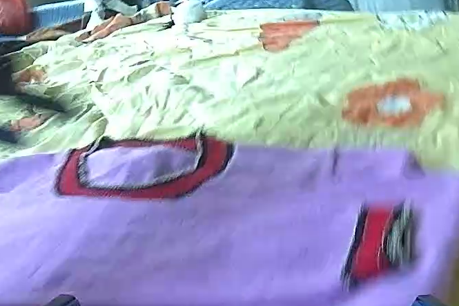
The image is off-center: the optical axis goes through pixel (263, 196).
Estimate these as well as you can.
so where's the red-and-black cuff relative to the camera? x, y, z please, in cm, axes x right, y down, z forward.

(7.6, 3.7, 28.3)

